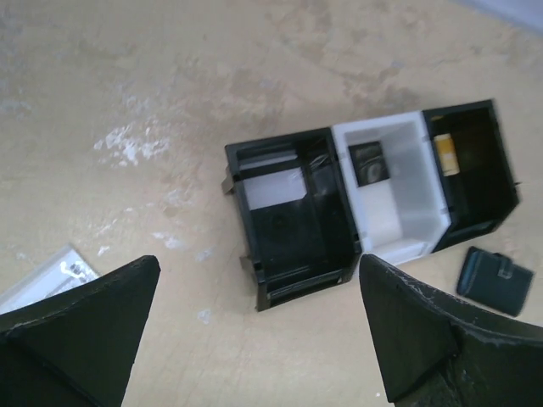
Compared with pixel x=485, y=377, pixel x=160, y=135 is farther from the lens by 32 centimeters.
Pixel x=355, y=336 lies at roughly 43 centimeters from the camera.
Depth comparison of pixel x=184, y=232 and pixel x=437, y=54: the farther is pixel x=437, y=54.
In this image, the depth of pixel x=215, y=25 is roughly 41 centimeters.
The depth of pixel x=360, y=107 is 46 centimeters.
